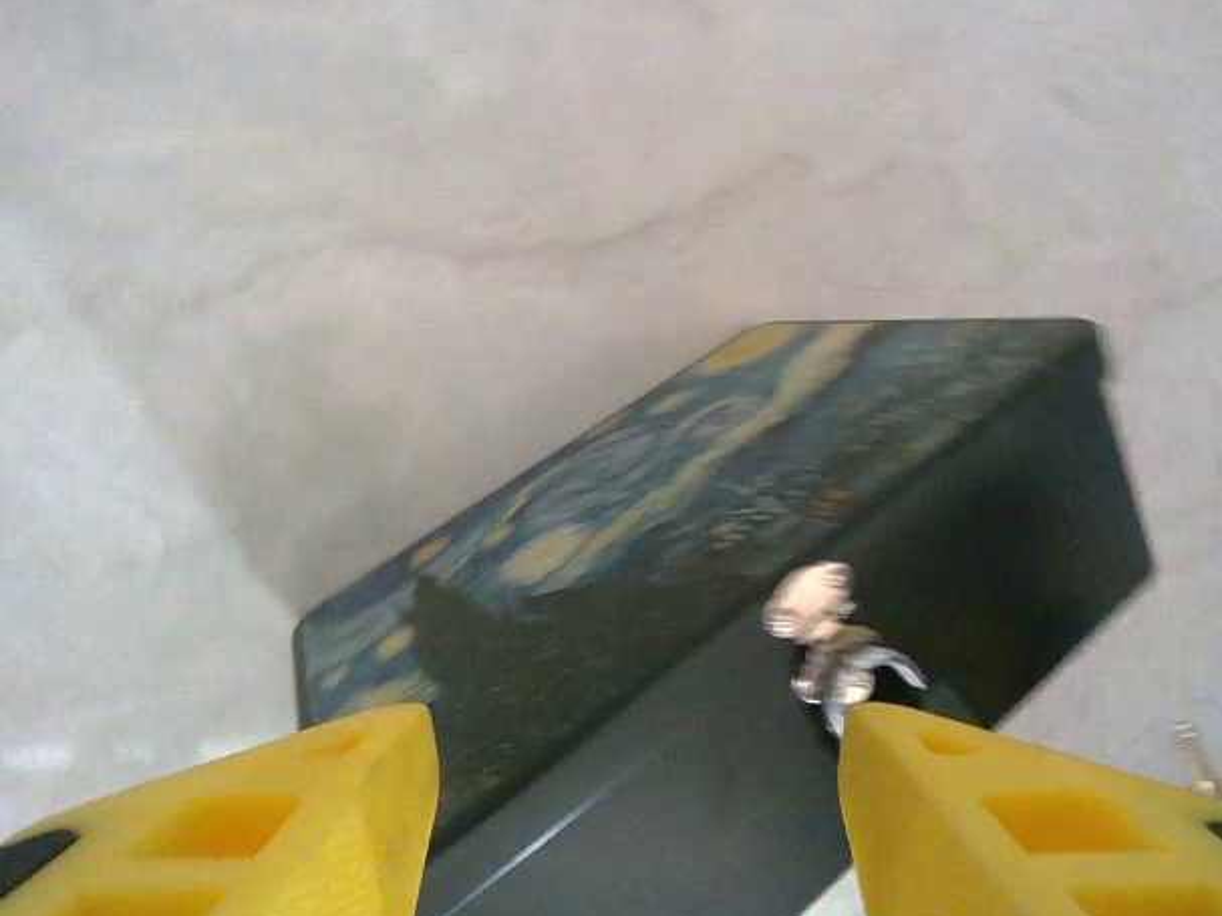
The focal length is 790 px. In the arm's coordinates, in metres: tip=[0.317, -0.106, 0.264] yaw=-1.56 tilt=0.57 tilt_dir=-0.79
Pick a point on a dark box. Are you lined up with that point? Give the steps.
Dark box: at (637, 774)
Spot straight below the gripper: (375, 496)
Offset right in the image ≈ 0.032 m
Offset up in the image ≈ -0.041 m
Image right, in the arm's axes = (cos(yaw), sin(yaw)) = (cos(-1.56), sin(-1.56)) = (0.011, -1.000)
Image up, in the arm's axes = (-sin(yaw), cos(yaw)) = (1.000, 0.011)
Move = offset right * image right + offset up * image up = 0.032 * (0.011, -1.000) + (-0.041) * (1.000, 0.011) = (-0.041, -0.032) m
Goal = tip + move = (0.317, -0.106) + (-0.041, -0.032) = (0.276, -0.138) m
Length of the move = sqrt((-0.041)^2 + (-0.032)^2) = 0.052 m
Lined up (within 0.02 m)? 0.052 >= 0.02, so no
